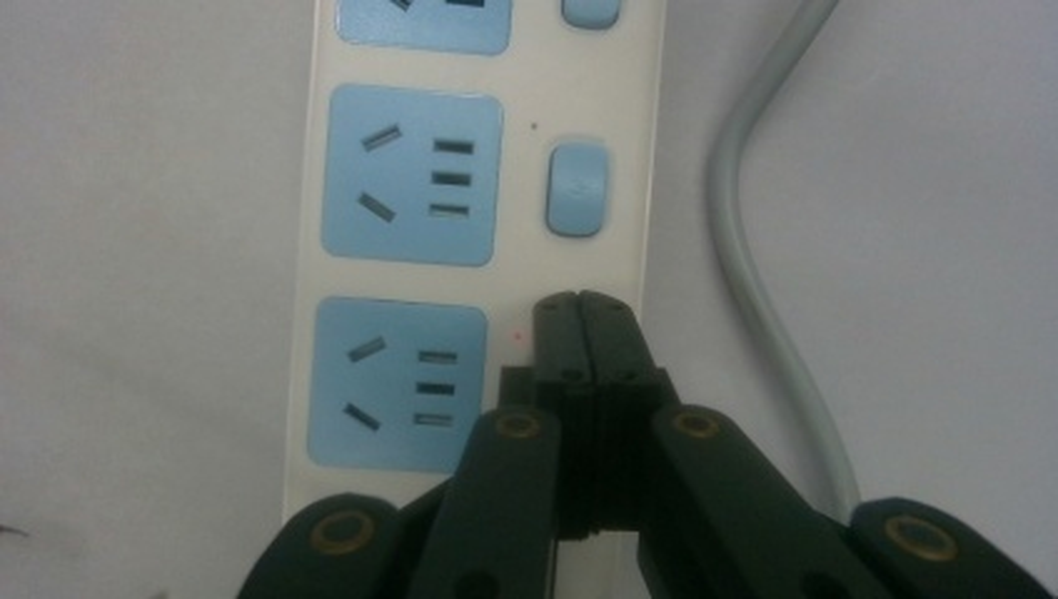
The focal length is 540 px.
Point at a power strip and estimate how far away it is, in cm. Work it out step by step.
Location: (482, 103)
Endpoints: (301, 246), (642, 269)
Size in pixels = sqrt((642 - 301)^2 + (269 - 246)^2) = 342 px
Actual size ≈ 6.9 cm
Depth = focal length * actual size / size in pixels = 540 * 6.9 / 342 = 10.9 cm
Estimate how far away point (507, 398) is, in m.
0.084
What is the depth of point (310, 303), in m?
0.109
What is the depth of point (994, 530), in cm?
15.1
